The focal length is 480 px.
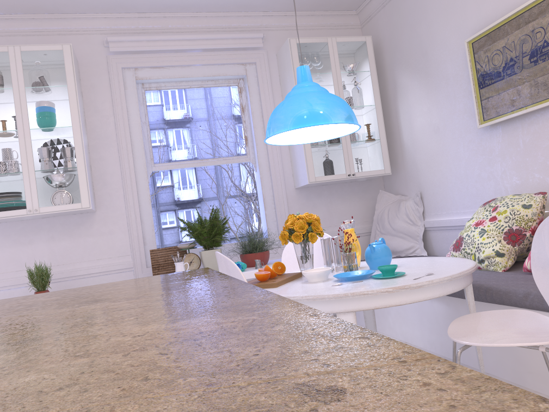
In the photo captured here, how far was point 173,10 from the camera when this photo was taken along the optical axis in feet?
14.1

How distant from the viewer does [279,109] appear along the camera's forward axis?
2.67m

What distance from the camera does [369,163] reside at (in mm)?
4396

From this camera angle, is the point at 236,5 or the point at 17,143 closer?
the point at 17,143

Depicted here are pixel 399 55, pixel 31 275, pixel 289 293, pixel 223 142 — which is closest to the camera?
pixel 289 293

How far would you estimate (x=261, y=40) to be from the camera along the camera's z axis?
4.53 m

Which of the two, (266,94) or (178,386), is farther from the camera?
(266,94)

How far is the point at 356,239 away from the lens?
2447mm

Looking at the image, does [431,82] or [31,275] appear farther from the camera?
[431,82]

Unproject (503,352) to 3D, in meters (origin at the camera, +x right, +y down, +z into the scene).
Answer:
(1.15, 0.73, 2.41)

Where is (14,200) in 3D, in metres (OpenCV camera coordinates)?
(-1.94, -0.04, 3.59)

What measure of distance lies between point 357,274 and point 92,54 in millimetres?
3200

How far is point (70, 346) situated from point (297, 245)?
216 centimetres

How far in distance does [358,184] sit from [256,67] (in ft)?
4.94

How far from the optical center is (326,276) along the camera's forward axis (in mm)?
2307

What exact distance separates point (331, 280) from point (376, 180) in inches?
107

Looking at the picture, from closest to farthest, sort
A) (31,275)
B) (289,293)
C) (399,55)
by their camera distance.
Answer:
(289,293)
(31,275)
(399,55)

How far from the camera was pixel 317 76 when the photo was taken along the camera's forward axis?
4322 mm

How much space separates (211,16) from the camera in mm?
4445

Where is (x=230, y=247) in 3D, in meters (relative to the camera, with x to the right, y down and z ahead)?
(-0.40, 0.38, 4.44)

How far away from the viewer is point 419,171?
423 centimetres

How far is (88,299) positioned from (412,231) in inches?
147

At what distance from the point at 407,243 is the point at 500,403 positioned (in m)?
4.20
